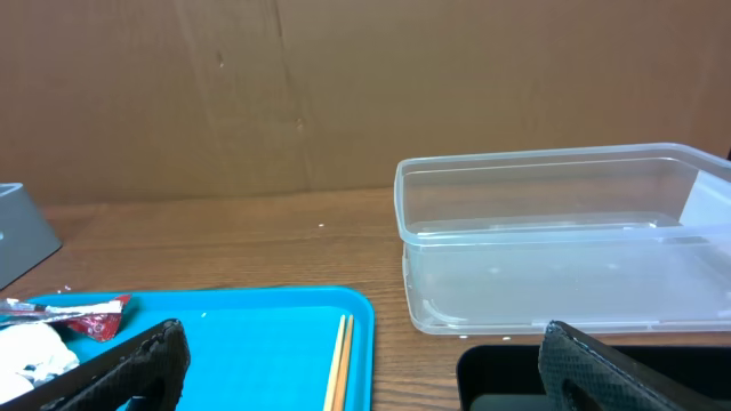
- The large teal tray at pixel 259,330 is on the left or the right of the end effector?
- Left
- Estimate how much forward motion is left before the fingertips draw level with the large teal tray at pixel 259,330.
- ~0.203 metres
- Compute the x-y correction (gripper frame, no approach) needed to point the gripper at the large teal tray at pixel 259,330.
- 0.101 metres left, 0.190 metres down
